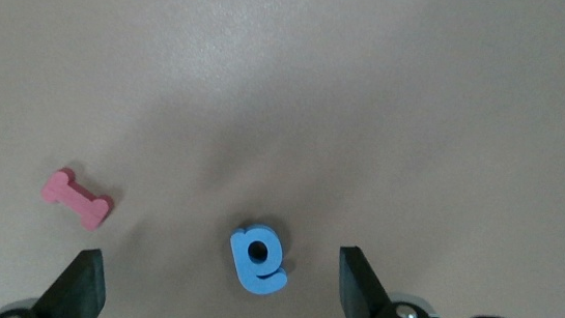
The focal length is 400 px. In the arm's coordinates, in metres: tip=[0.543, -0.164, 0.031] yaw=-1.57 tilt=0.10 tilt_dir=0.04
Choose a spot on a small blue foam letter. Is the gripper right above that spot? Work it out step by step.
Small blue foam letter: pixel (257, 246)
Going straight down, the gripper lands at: (227, 226)
Error right in the image ~ 0.015 m
Error up in the image ~ -0.011 m
Image right, in the arm's axes = (cos(yaw), sin(yaw)) = (cos(-1.57), sin(-1.57)) = (0.001, -1.000)
Image up, in the arm's axes = (-sin(yaw), cos(yaw)) = (1.000, 0.001)
Move = error right * image right + error up * image up = 0.015 * (0.001, -1.000) + (-0.011) * (1.000, 0.001) = (-0.011, -0.015) m
Goal = tip + move = (0.543, -0.164) + (-0.011, -0.015) = (0.532, -0.179) m
Length of the move = sqrt((-0.011)**2 + (-0.015)**2) = 0.019 m
Lined up (within 0.02 m)? 0.019 < 0.02, so yes
